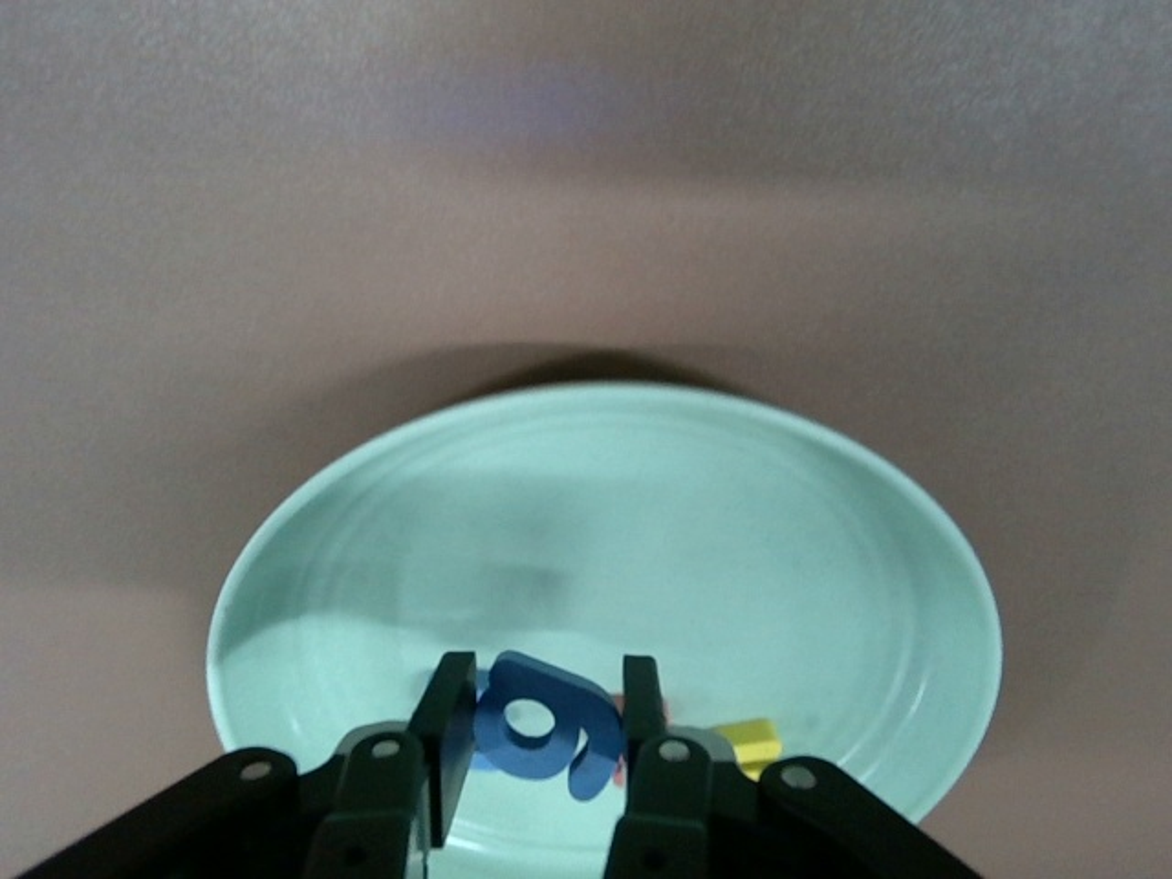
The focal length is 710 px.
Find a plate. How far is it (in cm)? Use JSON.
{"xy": [575, 526], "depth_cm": 18.0}
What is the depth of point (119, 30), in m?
0.128
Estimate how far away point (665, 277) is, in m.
0.152
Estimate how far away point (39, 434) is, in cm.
17.0
